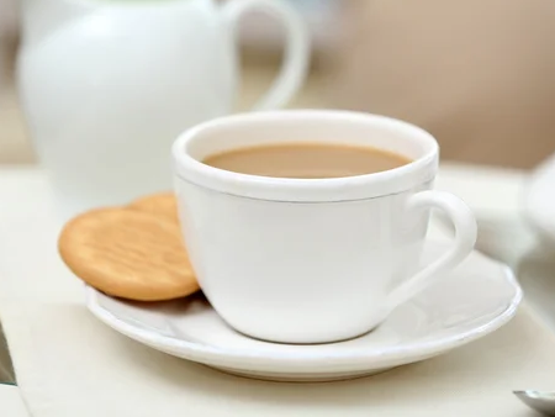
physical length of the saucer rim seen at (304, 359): 134mm.
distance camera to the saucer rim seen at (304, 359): 490mm.
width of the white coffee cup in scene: 100mm.
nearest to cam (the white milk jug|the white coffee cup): The white coffee cup.
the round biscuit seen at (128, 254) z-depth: 565mm.
